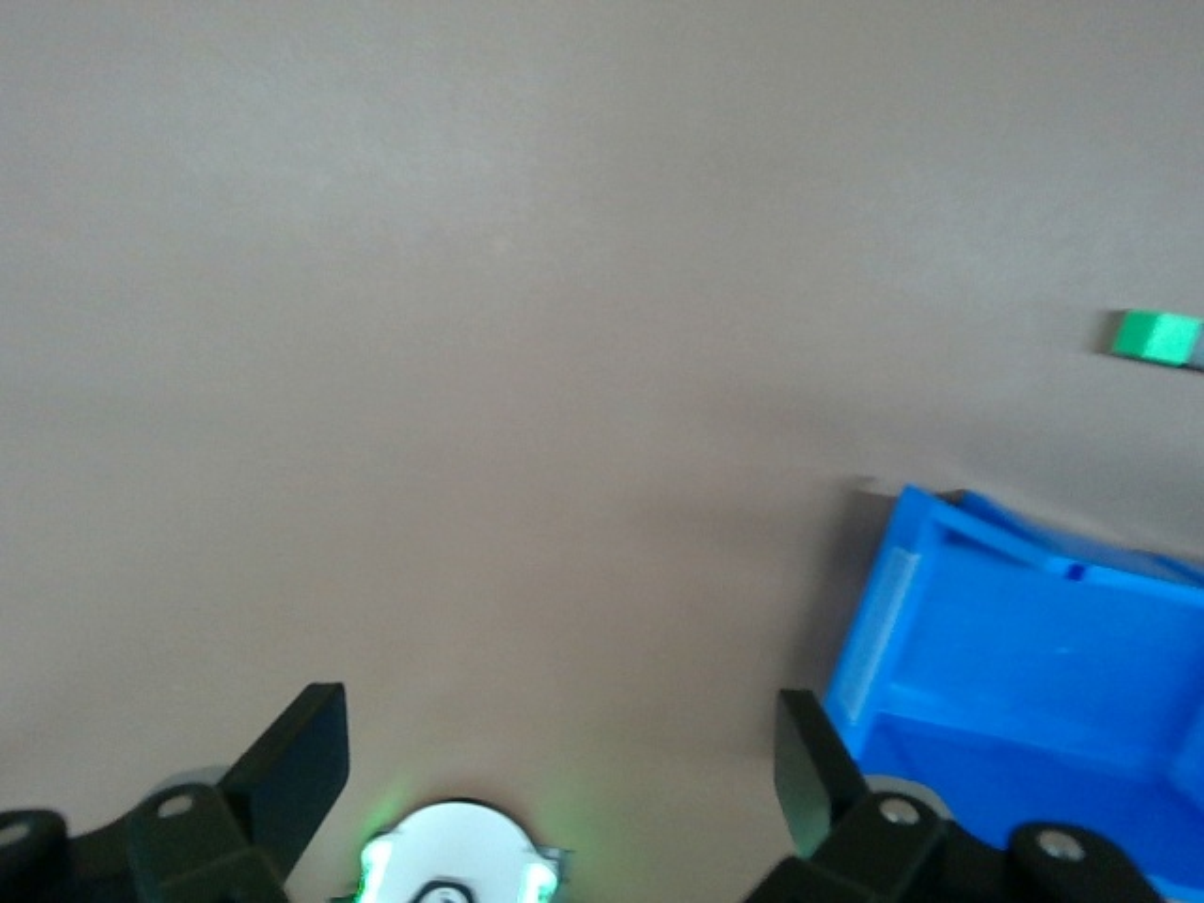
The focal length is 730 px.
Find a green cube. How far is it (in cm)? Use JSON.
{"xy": [1152, 337], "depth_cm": 54.3}
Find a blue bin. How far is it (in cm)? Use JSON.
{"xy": [1022, 666], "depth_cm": 63.6}
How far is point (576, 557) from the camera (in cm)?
63.2
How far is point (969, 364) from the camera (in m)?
0.584
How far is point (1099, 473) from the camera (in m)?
0.601
